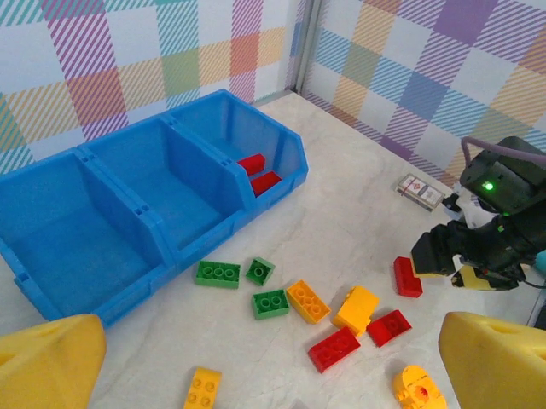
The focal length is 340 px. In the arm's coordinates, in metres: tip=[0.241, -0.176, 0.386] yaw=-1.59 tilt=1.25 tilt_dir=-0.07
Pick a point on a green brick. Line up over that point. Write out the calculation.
Green brick: pixel (270, 304)
Spot straight below the gripper: below the image
Error right in the image ≈ 0.046 m
Error up in the image ≈ 0.196 m
Image right, in the arm's axes = (cos(yaw), sin(yaw)) = (cos(-1.59), sin(-1.59)) = (-0.019, -1.000)
Image up, in the arm's axes = (-sin(yaw), cos(yaw)) = (1.000, -0.019)
Move = error right * image right + error up * image up = 0.046 * (-0.019, -1.000) + 0.196 * (1.000, -0.019) = (0.195, -0.050) m
Target = tip + move = (0.241, -0.176) + (0.195, -0.050) = (0.436, -0.226) m
Distance to move = sqrt(0.195^2 + (-0.050)^2) = 0.201 m
Lined up before moving (within 0.02 m)? 0.201 >= 0.02, so no
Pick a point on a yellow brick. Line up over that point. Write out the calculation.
Yellow brick: pixel (305, 302)
Spot straight below the gripper: below the image
Error right in the image ≈ 0.101 m
Error up in the image ≈ 0.208 m
Image right, in the arm's axes = (cos(yaw), sin(yaw)) = (cos(-1.59), sin(-1.59)) = (-0.019, -1.000)
Image up, in the arm's axes = (-sin(yaw), cos(yaw)) = (1.000, -0.019)
Move = error right * image right + error up * image up = 0.101 * (-0.019, -1.000) + 0.208 * (1.000, -0.019) = (0.206, -0.105) m
Target = tip + move = (0.241, -0.176) + (0.206, -0.105) = (0.447, -0.281) m
Distance to move = sqrt(0.206^2 + (-0.105)^2) = 0.231 m
Lined up before moving (within 0.02 m)? 0.231 >= 0.02, so no
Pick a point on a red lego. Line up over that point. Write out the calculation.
Red lego: pixel (342, 342)
Spot straight below the gripper: below the image
Error right in the image ≈ 0.145 m
Error up in the image ≈ 0.146 m
Image right, in the arm's axes = (cos(yaw), sin(yaw)) = (cos(-1.59), sin(-1.59)) = (-0.019, -1.000)
Image up, in the arm's axes = (-sin(yaw), cos(yaw)) = (1.000, -0.019)
Move = error right * image right + error up * image up = 0.145 * (-0.019, -1.000) + 0.146 * (1.000, -0.019) = (0.143, -0.148) m
Target = tip + move = (0.241, -0.176) + (0.143, -0.148) = (0.384, -0.324) m
Distance to move = sqrt(0.143^2 + (-0.148)^2) = 0.206 m
Lined up before moving (within 0.02 m)? 0.206 >= 0.02, so no
